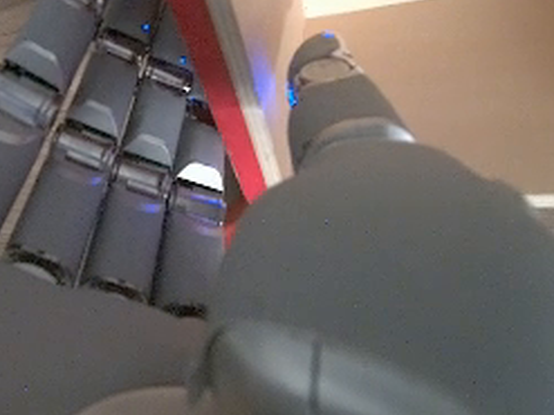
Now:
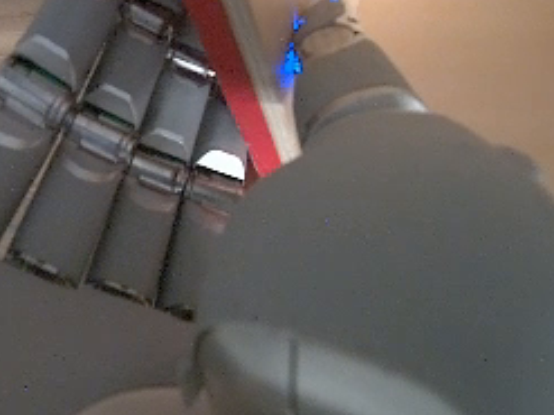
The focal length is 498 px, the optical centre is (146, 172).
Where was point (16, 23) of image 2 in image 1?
hidden
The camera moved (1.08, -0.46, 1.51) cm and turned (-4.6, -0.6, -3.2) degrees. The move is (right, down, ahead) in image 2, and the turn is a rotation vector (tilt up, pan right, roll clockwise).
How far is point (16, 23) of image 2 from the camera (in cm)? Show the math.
Match in image 1: hidden, so can't triangulate
Estimated depth ~ 27.6 cm
